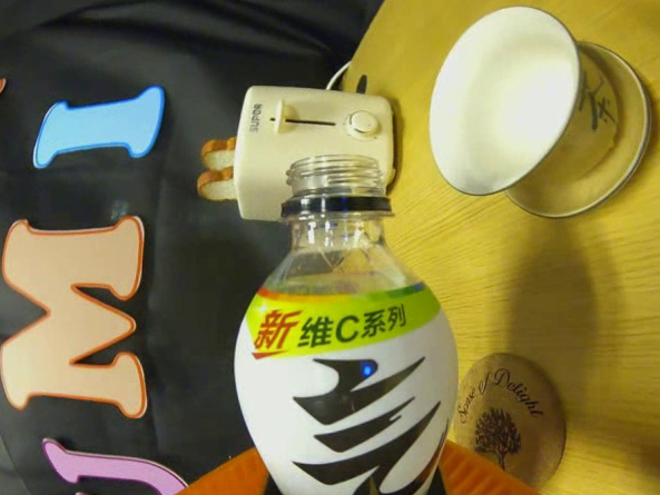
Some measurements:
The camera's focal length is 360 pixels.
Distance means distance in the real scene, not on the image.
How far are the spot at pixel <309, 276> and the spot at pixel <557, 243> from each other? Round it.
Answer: 13 centimeters.
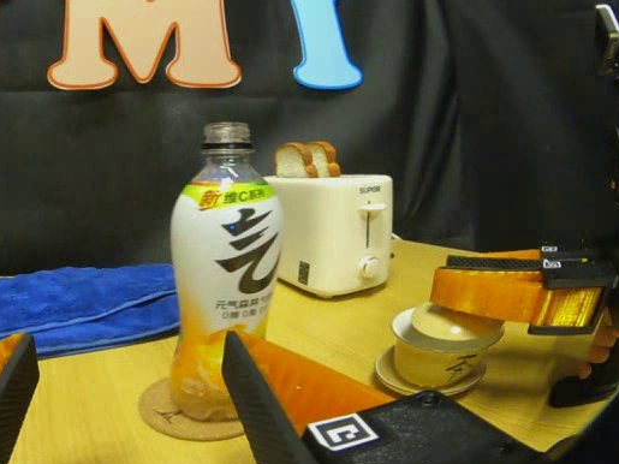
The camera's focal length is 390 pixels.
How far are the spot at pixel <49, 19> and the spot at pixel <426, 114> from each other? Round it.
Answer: 94 centimeters.
